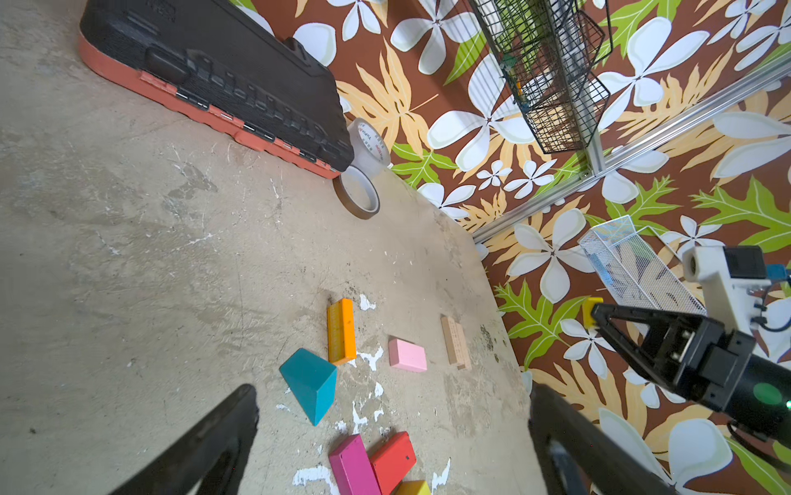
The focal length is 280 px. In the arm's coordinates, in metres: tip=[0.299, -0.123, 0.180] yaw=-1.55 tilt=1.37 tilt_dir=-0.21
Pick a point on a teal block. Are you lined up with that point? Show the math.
Teal block: at (309, 373)
Going straight down, the gripper lands at: (187, 473)
Offset right in the image ≈ 0.059 m
Offset up in the image ≈ 0.069 m
Image right, in the arm's axes = (cos(yaw), sin(yaw)) = (cos(-1.55), sin(-1.55)) = (0.021, -1.000)
Image up, in the arm's axes = (-sin(yaw), cos(yaw)) = (1.000, 0.021)
Move = offset right × image right + offset up × image up = 0.059 × (0.021, -1.000) + 0.069 × (1.000, 0.021) = (0.070, -0.058) m
Goal = tip + move = (0.299, -0.123) + (0.070, -0.058) = (0.369, -0.181) m
Length of the move = √(0.070² + (-0.058)²) = 0.091 m
Lined up (within 0.02 m)? 0.091 ≥ 0.02, so no
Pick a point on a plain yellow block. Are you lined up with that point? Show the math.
Plain yellow block: at (342, 341)
Going straight down, the gripper lands at: (187, 473)
Offset right in the image ≈ 0.085 m
Offset up in the image ≈ 0.104 m
Image right, in the arm's axes = (cos(yaw), sin(yaw)) = (cos(-1.55), sin(-1.55)) = (0.021, -1.000)
Image up, in the arm's axes = (-sin(yaw), cos(yaw)) = (1.000, 0.021)
Move = offset right × image right + offset up × image up = 0.085 × (0.021, -1.000) + 0.104 × (1.000, 0.021) = (0.106, -0.083) m
Goal = tip + move = (0.299, -0.123) + (0.106, -0.083) = (0.405, -0.206) m
Length of the move = √(0.106² + (-0.083)²) = 0.135 m
Lined up (within 0.02 m)? 0.135 ≥ 0.02, so no
